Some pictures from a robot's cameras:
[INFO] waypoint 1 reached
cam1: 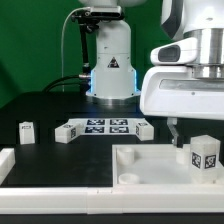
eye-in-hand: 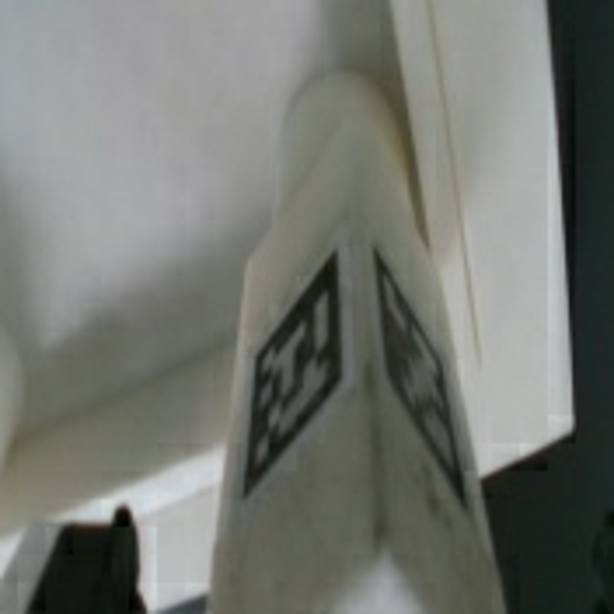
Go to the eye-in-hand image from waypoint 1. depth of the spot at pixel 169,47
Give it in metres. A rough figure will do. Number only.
0.13
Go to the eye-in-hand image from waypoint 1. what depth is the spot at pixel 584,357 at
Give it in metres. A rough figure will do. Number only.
0.16
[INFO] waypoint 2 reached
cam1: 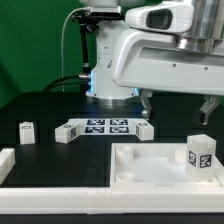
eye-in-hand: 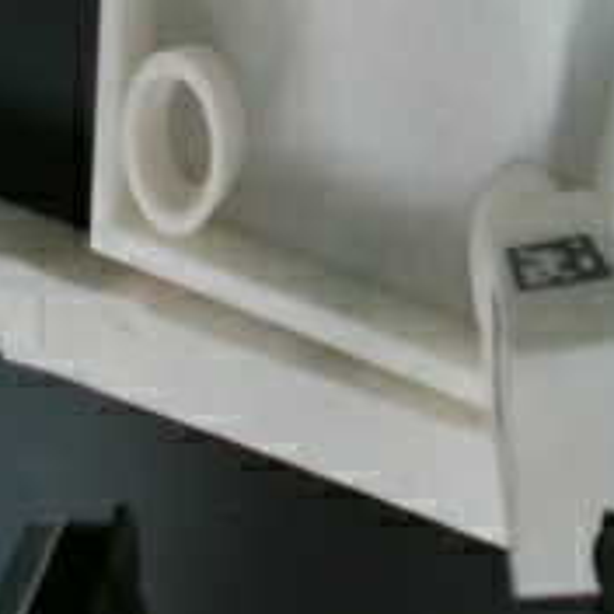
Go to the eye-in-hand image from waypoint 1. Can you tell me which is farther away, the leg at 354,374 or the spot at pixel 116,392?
spot at pixel 116,392
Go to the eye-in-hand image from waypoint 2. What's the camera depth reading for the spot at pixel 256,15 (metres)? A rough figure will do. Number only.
0.18
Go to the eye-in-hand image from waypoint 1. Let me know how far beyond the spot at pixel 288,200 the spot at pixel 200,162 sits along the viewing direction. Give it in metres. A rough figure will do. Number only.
0.02
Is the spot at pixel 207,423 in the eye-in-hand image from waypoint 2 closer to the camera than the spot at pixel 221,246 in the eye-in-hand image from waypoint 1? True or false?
false
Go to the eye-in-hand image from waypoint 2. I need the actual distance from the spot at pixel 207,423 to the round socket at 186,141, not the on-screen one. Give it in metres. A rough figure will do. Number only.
0.06
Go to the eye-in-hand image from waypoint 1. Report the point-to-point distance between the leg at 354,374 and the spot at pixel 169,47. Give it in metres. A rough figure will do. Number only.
0.08
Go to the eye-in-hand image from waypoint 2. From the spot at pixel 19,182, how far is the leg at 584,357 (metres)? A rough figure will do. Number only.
0.20
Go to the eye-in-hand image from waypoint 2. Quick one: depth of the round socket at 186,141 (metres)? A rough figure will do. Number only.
0.19
